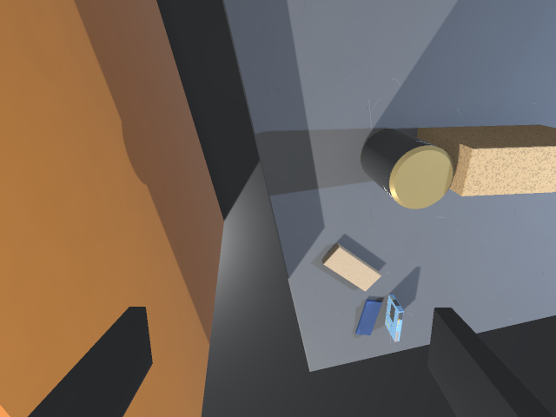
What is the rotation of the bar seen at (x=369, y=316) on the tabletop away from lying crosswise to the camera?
About 80°.
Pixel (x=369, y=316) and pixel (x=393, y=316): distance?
About 4.3 centimeters.
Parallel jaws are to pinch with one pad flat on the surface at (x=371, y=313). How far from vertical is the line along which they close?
About 0°.
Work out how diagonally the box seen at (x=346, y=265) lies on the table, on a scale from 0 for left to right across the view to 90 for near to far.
About 38°.
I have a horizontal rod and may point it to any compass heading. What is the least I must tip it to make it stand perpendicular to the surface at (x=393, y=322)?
About 1°.
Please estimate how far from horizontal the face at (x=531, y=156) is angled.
About 0°.
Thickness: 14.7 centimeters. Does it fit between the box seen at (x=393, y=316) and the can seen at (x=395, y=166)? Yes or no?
Yes.
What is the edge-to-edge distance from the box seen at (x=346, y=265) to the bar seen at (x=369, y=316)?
About 2.7 centimeters.
